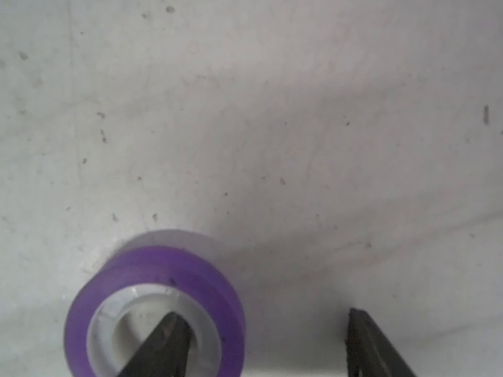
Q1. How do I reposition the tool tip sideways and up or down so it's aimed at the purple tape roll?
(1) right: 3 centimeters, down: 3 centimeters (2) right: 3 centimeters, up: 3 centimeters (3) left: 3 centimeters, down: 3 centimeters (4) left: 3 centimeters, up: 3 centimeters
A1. (4) left: 3 centimeters, up: 3 centimeters

